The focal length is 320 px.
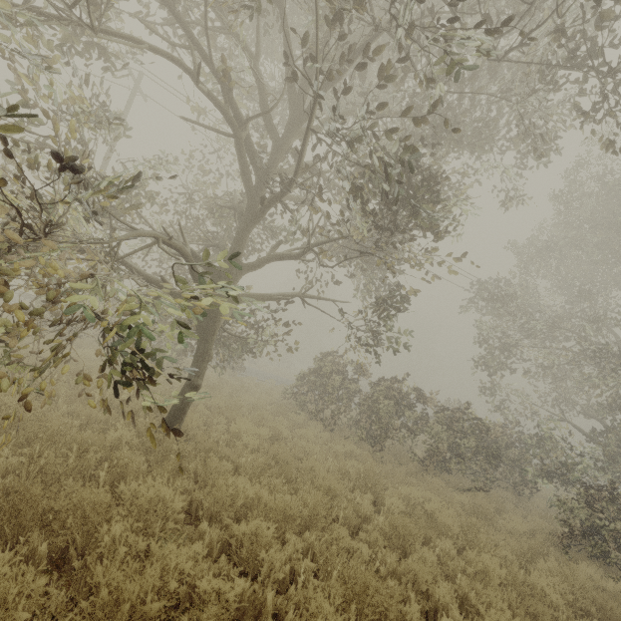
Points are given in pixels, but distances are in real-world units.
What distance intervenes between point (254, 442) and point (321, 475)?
5.84 ft

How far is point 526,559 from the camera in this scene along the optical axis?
278 inches

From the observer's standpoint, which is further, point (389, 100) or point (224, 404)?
point (224, 404)

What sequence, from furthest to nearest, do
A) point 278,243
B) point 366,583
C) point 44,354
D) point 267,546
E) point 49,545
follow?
point 44,354
point 278,243
point 267,546
point 366,583
point 49,545

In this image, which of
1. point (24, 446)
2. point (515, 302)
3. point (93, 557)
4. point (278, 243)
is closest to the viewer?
point (93, 557)

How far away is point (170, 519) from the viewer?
407 centimetres

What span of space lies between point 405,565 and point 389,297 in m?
5.64

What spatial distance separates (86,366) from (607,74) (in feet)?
40.1

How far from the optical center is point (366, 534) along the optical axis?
18.9ft

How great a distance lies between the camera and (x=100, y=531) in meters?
3.41

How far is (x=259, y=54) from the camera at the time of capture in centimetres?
703

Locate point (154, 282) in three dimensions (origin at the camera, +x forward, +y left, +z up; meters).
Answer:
(6.89, 3.37, 0.60)

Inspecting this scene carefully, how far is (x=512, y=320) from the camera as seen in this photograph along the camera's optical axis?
1429 centimetres

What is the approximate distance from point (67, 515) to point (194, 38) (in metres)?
7.84

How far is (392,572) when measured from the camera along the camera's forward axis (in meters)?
4.93

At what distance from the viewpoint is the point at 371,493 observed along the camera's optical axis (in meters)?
7.96

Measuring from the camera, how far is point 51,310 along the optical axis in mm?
3183

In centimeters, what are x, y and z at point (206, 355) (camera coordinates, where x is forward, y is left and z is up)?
(723, 234, -101)

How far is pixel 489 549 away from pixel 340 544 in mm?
3585

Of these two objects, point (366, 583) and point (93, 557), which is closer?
point (93, 557)

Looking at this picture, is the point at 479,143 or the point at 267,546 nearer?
the point at 267,546

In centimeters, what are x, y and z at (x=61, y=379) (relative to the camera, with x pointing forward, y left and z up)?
(708, 549, -151)

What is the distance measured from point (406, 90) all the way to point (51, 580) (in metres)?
10.1
